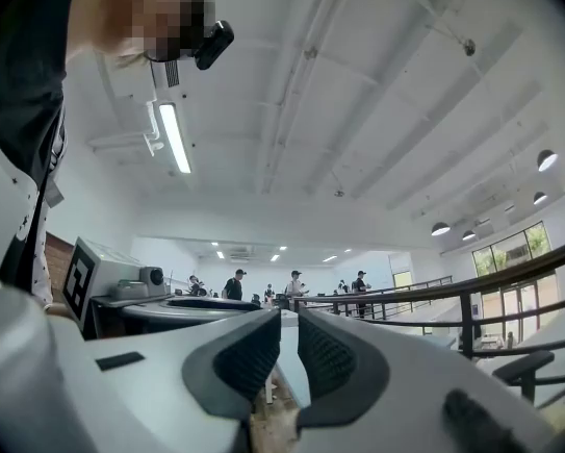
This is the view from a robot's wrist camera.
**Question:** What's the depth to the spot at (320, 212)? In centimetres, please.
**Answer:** 406.7

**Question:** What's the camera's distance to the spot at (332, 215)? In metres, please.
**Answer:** 4.137

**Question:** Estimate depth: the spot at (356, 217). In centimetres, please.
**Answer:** 432.0

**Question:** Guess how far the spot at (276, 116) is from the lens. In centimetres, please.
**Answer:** 207.3

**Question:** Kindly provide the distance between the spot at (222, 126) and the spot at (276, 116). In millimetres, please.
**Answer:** 907

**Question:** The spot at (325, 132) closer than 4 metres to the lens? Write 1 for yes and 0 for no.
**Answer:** 1

